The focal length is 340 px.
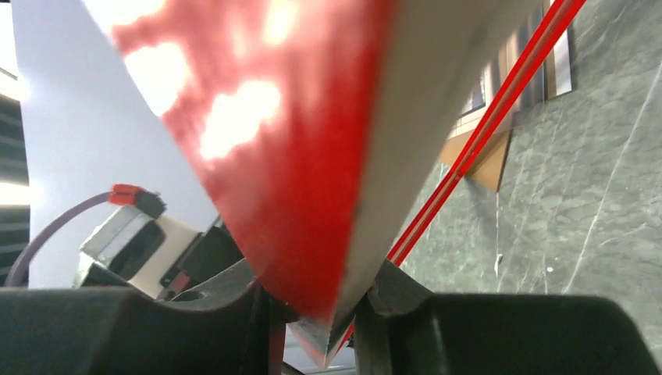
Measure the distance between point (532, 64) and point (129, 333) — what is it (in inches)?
16.94

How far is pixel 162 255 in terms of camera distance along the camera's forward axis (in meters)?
0.263

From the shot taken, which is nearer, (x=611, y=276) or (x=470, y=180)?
(x=611, y=276)

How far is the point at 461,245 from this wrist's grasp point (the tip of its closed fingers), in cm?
43.0

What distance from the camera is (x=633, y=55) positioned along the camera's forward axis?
27.7 centimetres

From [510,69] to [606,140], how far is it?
151 millimetres

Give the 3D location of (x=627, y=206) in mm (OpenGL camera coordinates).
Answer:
(244, -17, -282)

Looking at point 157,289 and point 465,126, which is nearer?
point 157,289

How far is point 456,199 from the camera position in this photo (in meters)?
0.536

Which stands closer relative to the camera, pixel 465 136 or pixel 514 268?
pixel 514 268

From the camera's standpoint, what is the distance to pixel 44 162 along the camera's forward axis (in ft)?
2.595

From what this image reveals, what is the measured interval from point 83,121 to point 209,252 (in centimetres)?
76.4

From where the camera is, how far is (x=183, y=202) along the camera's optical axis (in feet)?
2.809

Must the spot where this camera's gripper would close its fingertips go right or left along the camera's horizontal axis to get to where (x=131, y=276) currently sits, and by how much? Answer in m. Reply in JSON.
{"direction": "left", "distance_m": 0.146}

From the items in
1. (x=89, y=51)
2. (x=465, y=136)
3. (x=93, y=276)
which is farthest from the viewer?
(x=89, y=51)

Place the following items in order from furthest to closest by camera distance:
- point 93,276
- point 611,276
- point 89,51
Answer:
point 89,51, point 611,276, point 93,276

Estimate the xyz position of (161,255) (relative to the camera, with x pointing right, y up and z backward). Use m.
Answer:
(-0.137, -0.054, -0.263)

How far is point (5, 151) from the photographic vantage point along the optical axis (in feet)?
6.930

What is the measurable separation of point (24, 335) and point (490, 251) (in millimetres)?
492

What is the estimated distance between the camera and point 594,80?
12.17 inches

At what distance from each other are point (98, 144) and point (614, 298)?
0.992 metres

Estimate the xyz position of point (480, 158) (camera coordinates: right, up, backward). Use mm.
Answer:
(200, 39, -471)

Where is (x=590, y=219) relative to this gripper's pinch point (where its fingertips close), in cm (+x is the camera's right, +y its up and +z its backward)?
(24.3, -1.3, -16.5)

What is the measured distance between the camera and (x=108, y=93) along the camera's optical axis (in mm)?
815

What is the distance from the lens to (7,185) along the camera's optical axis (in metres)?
2.209

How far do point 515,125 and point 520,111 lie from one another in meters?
0.018

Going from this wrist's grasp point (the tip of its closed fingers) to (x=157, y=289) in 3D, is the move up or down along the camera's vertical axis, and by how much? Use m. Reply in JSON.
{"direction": "down", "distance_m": 0.061}
